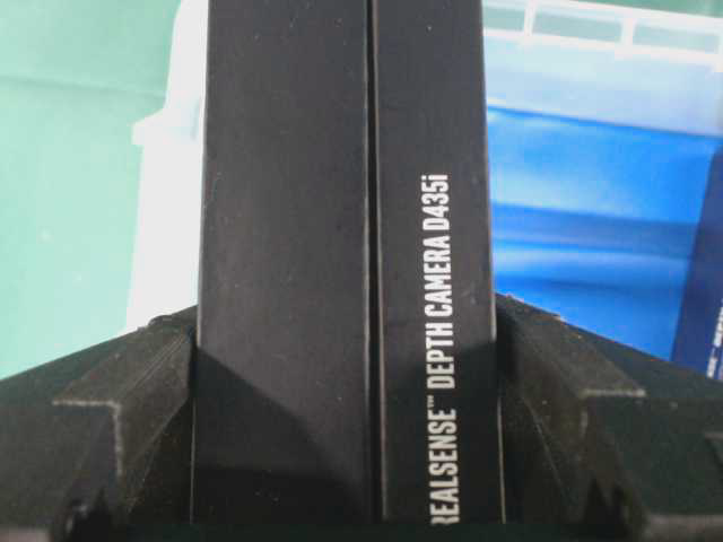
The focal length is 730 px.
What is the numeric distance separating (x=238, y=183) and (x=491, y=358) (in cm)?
5.3

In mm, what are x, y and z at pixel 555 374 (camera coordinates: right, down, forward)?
(28, 13, 103)

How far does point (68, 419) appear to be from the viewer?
8.5 cm

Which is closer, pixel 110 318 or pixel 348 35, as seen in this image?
pixel 348 35

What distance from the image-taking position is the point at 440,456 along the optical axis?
121mm

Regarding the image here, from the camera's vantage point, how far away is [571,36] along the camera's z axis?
284 millimetres

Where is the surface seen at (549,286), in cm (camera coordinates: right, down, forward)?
(9.6, 0.3, 36.9)

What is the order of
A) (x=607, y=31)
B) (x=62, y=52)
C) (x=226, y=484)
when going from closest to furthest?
(x=226, y=484) → (x=607, y=31) → (x=62, y=52)

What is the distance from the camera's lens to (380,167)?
130 mm

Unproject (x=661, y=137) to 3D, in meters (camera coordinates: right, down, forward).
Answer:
(0.146, -0.069, 0.354)

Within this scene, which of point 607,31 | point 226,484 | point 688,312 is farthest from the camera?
point 688,312

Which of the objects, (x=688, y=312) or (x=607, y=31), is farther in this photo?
(x=688, y=312)

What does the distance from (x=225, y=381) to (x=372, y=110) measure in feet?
0.178

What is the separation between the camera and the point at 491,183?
36.5 centimetres

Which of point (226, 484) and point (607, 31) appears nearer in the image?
point (226, 484)

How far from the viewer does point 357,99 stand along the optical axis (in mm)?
132

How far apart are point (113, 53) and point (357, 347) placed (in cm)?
35.1

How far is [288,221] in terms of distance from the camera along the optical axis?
127 mm

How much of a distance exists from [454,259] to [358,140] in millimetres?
27

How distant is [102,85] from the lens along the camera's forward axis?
0.417 m

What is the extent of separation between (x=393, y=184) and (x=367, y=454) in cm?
4.6

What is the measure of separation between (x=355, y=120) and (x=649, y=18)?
0.181 m

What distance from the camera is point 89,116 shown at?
42.0 cm
